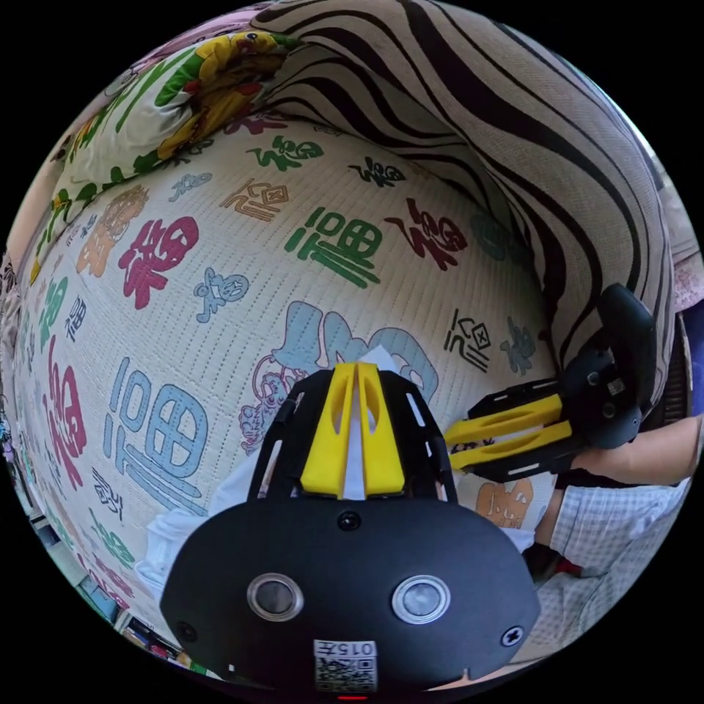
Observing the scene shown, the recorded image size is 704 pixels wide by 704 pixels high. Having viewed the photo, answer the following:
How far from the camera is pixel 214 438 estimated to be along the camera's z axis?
0.524ft

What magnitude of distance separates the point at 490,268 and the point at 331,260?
265mm

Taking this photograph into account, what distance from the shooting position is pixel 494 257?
0.950ft

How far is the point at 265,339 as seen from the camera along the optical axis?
186mm

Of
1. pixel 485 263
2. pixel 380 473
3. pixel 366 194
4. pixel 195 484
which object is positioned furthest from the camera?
pixel 485 263

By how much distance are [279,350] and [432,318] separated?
17.6cm

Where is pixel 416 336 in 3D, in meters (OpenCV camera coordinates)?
(0.070, -0.024, 0.225)

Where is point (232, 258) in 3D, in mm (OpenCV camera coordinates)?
(-136, -110, 188)

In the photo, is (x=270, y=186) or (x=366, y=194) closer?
(x=270, y=186)

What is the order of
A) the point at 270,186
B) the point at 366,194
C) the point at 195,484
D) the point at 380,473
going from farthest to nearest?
the point at 366,194 → the point at 270,186 → the point at 195,484 → the point at 380,473

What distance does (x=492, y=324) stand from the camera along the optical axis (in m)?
0.26

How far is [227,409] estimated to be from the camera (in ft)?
0.55

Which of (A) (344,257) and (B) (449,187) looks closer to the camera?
(A) (344,257)

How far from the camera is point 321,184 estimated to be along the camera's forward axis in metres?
0.23

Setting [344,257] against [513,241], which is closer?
[344,257]

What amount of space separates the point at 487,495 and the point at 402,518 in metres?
0.29

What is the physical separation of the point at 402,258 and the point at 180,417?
30.8 centimetres

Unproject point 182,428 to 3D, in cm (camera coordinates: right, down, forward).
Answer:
(-16.9, 6.9, 15.3)

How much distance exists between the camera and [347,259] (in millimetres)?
219

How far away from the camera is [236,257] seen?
18.9cm

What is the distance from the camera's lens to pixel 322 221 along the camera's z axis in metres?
0.22

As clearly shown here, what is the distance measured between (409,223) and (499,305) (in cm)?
18.6

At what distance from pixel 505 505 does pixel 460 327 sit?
0.30 meters
